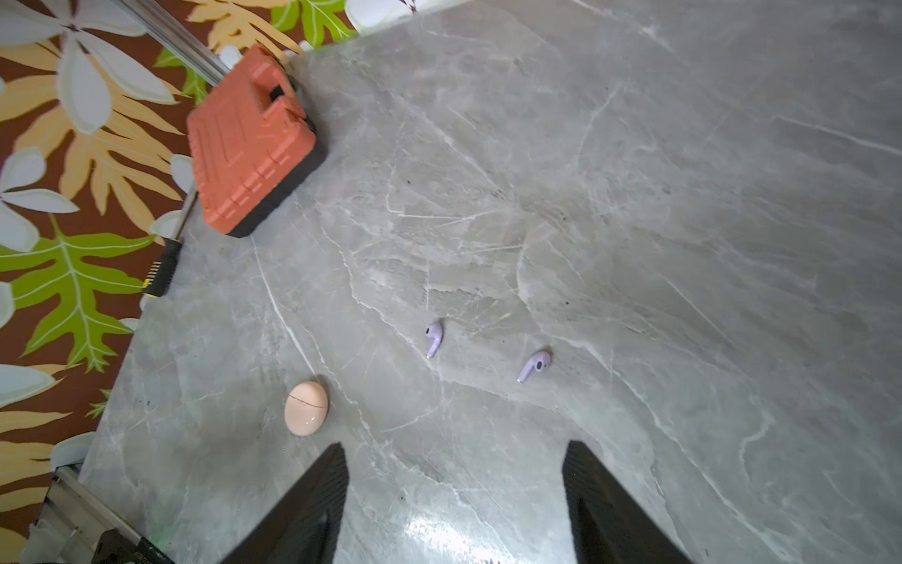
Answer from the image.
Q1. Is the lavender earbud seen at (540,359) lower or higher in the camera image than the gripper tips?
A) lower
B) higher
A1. B) higher

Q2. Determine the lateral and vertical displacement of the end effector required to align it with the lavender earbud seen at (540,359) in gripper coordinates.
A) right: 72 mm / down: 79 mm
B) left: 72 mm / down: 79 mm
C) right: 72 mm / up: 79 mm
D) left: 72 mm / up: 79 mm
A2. A) right: 72 mm / down: 79 mm

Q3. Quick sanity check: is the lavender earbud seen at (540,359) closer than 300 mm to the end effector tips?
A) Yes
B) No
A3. A) Yes

